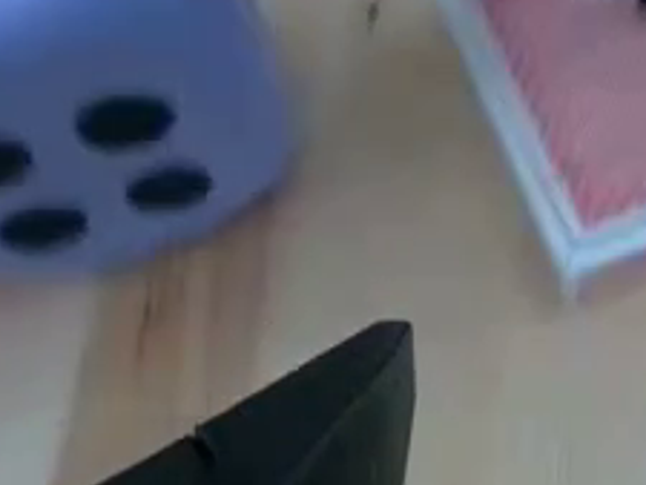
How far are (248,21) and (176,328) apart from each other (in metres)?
0.072

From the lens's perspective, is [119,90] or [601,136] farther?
[601,136]

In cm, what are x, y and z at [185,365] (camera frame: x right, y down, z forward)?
(-2.8, 2.7, 21.9)

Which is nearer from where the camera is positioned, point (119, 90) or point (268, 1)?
point (119, 90)

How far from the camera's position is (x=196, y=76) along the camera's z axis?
0.183m

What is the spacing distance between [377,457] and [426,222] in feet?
0.432

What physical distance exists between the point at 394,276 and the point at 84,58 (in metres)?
0.082

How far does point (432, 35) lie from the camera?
242 millimetres

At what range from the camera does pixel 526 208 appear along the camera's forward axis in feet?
0.707

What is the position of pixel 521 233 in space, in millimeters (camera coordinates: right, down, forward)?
(46, -2, 213)

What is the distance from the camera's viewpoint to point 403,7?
248mm

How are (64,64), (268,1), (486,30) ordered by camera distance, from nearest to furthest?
(64,64) → (486,30) → (268,1)

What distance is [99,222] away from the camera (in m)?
0.211

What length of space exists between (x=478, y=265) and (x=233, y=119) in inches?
2.46

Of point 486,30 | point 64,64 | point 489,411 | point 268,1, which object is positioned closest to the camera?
point 64,64

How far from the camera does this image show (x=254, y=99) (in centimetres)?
19.9

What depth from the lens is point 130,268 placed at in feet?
0.762

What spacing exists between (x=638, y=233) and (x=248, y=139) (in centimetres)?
8.6

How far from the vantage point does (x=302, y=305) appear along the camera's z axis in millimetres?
218

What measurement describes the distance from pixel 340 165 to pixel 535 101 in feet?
0.166

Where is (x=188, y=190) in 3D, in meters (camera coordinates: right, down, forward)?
(-0.027, -0.011, 0.211)

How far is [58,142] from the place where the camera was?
0.611 ft

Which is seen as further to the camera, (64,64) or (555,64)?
(555,64)
